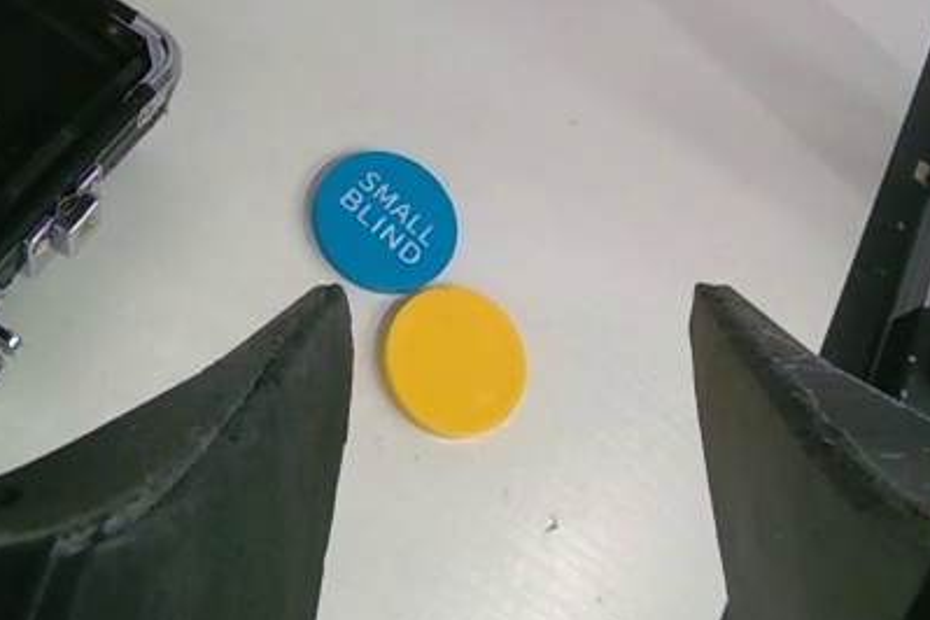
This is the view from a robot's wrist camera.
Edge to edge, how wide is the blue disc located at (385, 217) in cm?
Around 4.8 cm across.

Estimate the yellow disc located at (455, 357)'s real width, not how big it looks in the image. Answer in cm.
Close to 4.8 cm.

